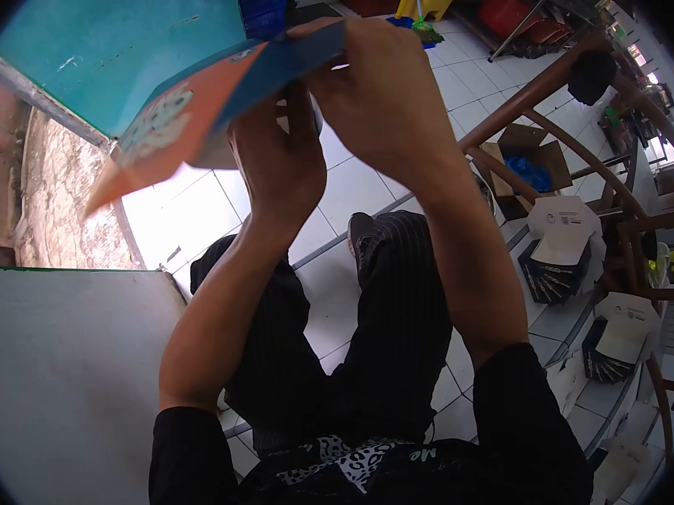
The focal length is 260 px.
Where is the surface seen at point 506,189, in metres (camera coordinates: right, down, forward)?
(0.718, -0.271, 0.901)

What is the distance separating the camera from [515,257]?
2.181ft

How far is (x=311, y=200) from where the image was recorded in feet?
0.673

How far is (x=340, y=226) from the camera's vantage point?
1068mm

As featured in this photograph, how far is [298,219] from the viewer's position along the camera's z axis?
210 millimetres

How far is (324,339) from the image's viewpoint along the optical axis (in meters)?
0.760

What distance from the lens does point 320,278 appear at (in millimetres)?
790

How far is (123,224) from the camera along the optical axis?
0.992 m

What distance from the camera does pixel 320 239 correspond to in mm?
933

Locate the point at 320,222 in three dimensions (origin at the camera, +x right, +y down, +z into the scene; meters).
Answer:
(-0.067, -0.122, 1.029)

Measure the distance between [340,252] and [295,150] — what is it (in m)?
0.647

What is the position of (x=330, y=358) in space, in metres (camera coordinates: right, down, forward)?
(-0.019, 0.333, 0.765)

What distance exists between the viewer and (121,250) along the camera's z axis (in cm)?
176.2
